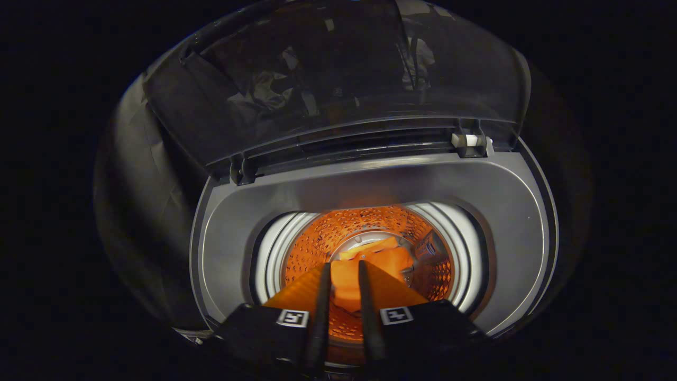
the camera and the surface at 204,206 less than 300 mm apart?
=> yep
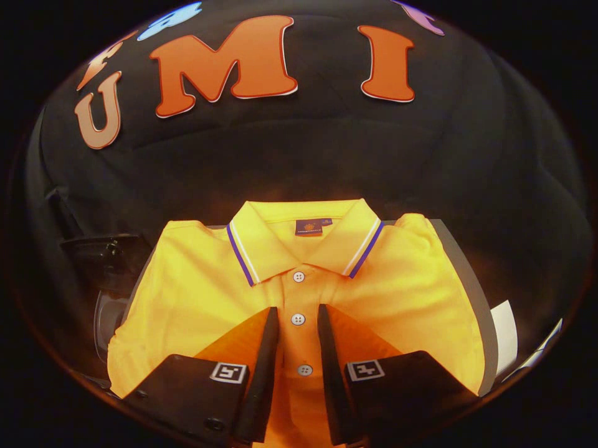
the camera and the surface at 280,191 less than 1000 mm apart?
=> yep
